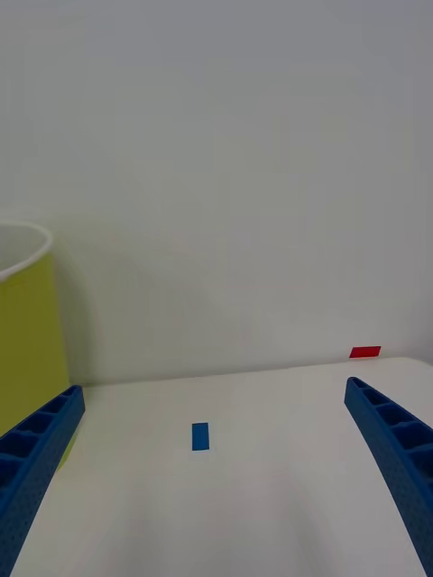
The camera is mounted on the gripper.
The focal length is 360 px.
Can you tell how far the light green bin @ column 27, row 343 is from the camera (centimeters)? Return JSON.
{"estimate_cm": 28.9}
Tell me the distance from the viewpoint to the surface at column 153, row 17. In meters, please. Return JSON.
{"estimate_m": 0.321}
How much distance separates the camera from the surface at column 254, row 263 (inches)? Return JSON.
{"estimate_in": 17.0}
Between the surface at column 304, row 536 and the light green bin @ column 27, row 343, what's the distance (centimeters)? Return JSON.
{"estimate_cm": 28.4}
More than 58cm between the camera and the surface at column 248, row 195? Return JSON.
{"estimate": false}
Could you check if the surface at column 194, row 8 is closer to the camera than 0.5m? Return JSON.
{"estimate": true}
